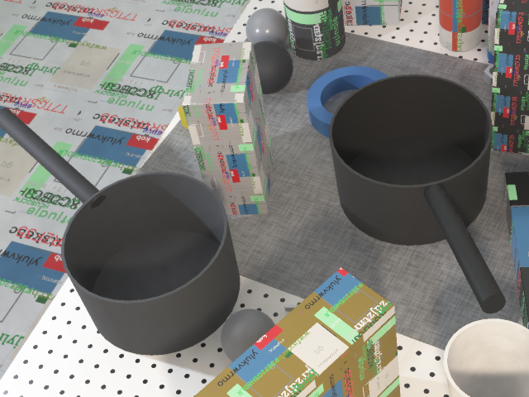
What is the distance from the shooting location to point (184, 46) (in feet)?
8.40

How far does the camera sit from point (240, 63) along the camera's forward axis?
97.1 centimetres

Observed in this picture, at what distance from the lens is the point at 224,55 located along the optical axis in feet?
3.23

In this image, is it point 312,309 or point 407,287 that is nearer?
point 312,309

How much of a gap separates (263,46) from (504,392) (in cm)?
52.3

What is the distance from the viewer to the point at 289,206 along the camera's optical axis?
1060 mm

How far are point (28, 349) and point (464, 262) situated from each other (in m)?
0.46

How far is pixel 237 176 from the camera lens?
1013mm

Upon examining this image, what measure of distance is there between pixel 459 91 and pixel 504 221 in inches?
5.87

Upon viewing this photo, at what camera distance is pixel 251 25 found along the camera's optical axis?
121.6cm

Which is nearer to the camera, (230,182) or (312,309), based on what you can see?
(312,309)

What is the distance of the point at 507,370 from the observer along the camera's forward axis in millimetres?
823

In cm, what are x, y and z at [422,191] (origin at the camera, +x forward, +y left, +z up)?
(93.0, -15.8, 0.7)

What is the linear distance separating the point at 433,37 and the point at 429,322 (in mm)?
447

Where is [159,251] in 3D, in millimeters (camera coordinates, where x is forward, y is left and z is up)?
(1038, 117, -58)

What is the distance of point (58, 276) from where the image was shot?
2074mm

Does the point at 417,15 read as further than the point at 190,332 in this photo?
Yes
